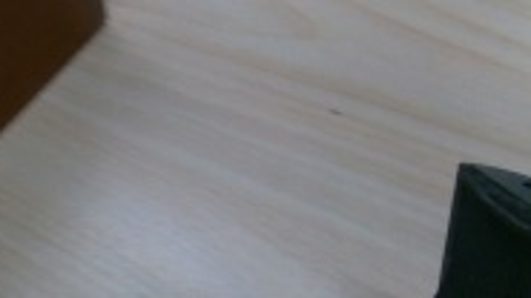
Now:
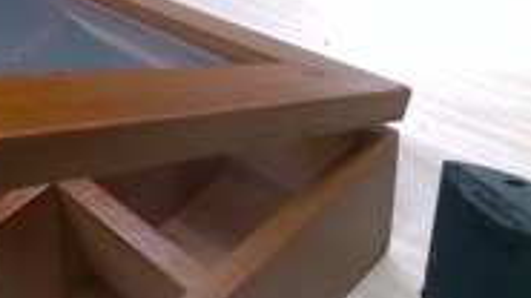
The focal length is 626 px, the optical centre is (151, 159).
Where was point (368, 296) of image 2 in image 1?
[90, 71]
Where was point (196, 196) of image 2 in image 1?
out of view
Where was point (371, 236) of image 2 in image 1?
out of view
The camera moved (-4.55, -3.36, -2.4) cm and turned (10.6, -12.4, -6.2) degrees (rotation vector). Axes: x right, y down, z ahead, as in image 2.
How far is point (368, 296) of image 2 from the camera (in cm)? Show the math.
Match in image 1: (90, 71)
Lens distortion: small
Without the rotation = (90, 71) rotated by (-10.6, 12.4, 6.2) degrees = (230, 189)
Shift in x = 230 − 368 = -138 px
Pixels from centre = 230 − 151 = 79 px
Depth = (focal length × move right − pixels from centre × move ahead) / shift = (626 × (-4.55) − 79 × (-2.4)) / (-138) = (-2848.3 − (-189.6)) / (-138) = -2658.7 / (-138) = 19.3 cm
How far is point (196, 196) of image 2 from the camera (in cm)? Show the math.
Match in image 1: out of view, so can't triangulate
Depth ≈ 22.9 cm
